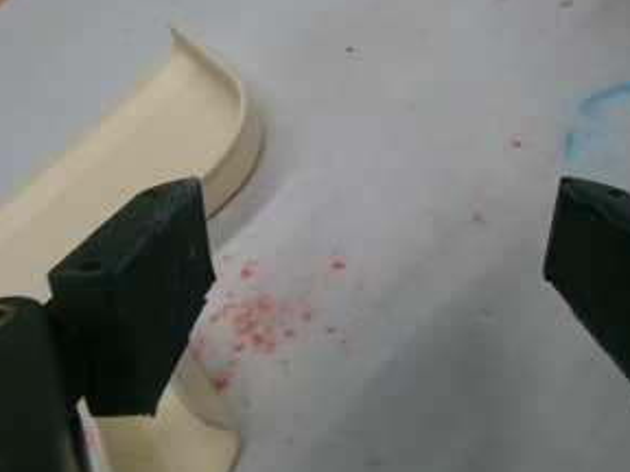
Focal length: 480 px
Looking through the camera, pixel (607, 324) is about 8.1 cm away.
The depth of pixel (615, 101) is 14.2 cm.
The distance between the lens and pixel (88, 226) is 20.1 cm.
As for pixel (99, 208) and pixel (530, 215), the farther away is pixel (99, 208).
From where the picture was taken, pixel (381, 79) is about 18.2 cm away.
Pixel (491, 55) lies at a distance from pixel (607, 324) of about 12.0 cm.
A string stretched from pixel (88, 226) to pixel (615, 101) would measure 20.0 cm.
